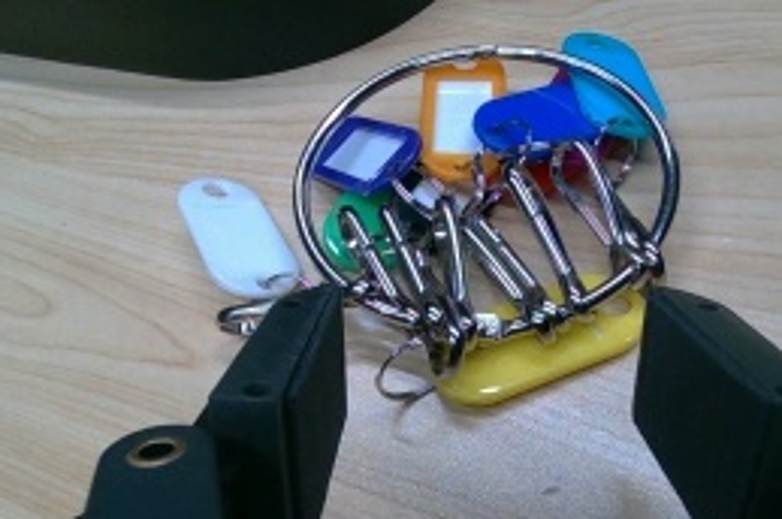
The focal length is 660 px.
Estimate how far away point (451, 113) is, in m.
0.165
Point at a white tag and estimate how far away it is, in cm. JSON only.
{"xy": [252, 264], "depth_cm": 15.5}
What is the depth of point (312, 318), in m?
0.091
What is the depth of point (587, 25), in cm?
20.6
